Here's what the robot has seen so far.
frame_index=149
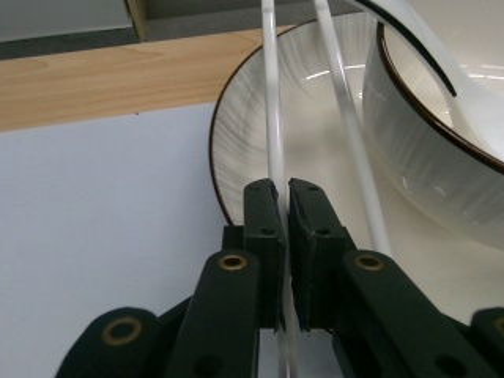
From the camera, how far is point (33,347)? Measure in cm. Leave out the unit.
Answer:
12.6
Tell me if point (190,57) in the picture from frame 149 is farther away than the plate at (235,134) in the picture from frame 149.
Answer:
yes
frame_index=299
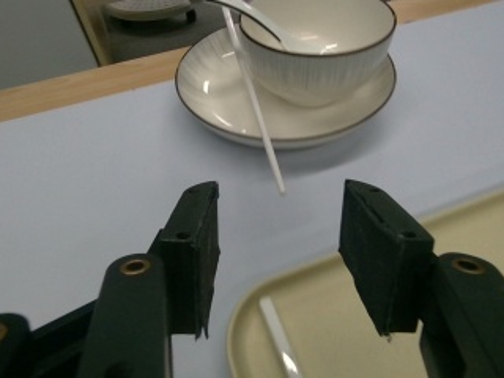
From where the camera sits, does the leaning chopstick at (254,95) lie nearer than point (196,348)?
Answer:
no
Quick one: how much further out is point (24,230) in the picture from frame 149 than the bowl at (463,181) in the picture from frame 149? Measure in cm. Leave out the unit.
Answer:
6.3
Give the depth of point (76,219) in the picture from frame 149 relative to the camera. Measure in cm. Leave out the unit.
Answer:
15.5
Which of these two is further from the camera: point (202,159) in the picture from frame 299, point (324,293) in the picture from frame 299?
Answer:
point (202,159) in the picture from frame 299
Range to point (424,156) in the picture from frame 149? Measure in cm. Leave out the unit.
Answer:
9.5
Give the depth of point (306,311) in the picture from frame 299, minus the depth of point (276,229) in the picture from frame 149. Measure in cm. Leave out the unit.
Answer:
10.5
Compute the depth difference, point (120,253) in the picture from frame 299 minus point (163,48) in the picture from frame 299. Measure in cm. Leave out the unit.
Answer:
-135.9
